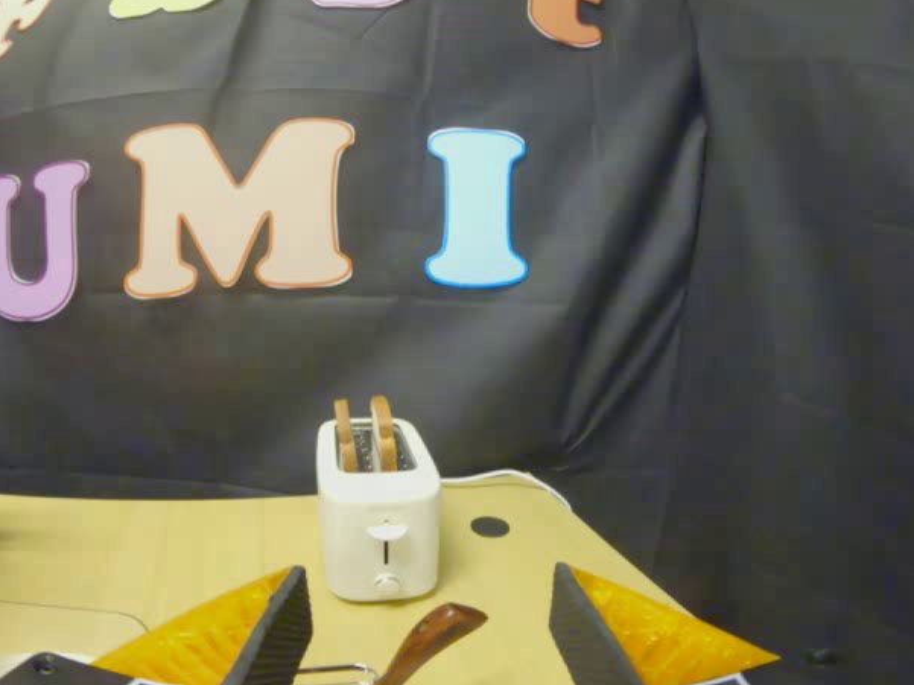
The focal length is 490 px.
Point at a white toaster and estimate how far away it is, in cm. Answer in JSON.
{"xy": [377, 503], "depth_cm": 44.4}
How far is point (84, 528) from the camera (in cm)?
53.7
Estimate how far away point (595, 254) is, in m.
0.805
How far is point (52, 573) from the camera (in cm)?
42.9
